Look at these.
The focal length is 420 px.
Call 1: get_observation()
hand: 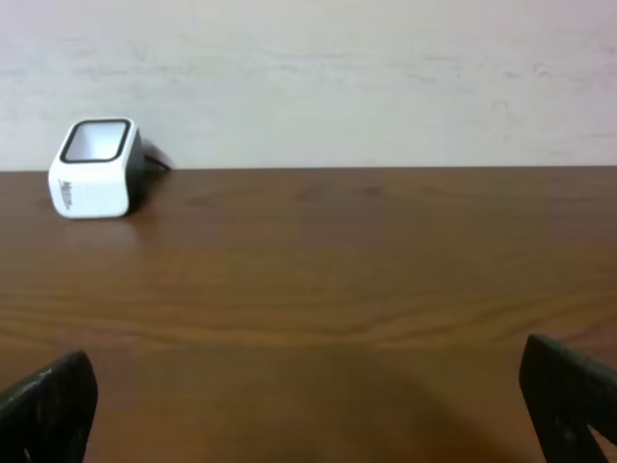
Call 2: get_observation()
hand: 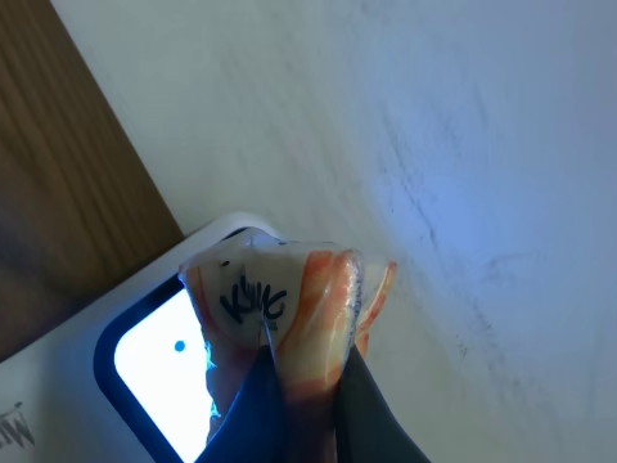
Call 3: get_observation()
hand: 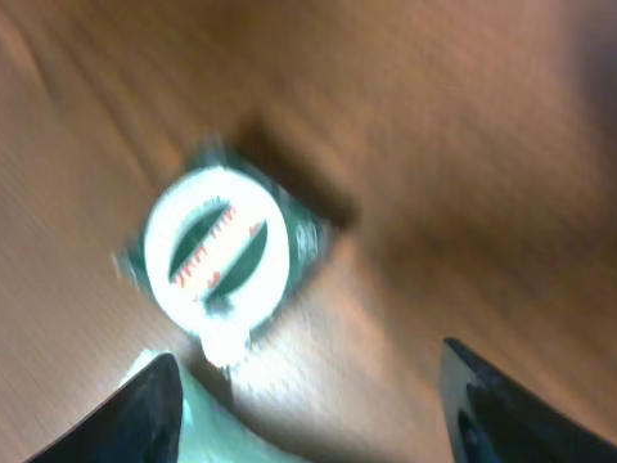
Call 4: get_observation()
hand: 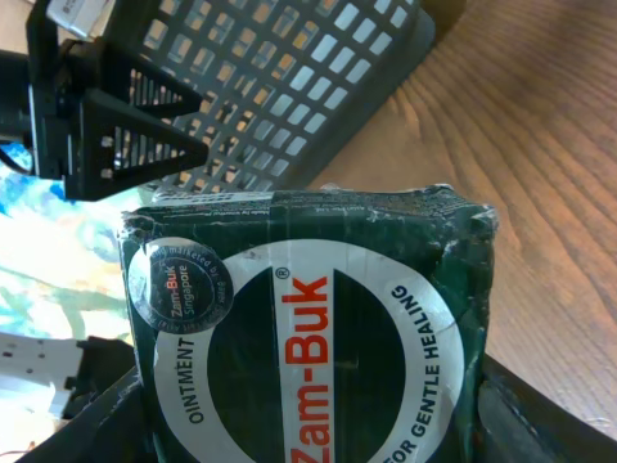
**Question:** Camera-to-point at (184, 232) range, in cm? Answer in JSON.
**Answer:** {"value_cm": 6.8}

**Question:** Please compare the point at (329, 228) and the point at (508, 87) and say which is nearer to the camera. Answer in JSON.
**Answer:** {"value": "point at (329, 228)"}

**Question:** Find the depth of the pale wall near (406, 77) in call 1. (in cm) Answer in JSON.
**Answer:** {"value_cm": 54.7}

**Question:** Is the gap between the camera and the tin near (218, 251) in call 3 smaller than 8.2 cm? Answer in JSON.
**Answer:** {"value": false}

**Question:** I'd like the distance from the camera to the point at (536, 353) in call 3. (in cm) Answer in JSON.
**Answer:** {"value_cm": 15.5}

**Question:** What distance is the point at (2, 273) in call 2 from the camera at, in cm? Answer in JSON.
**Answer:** {"value_cm": 16.9}

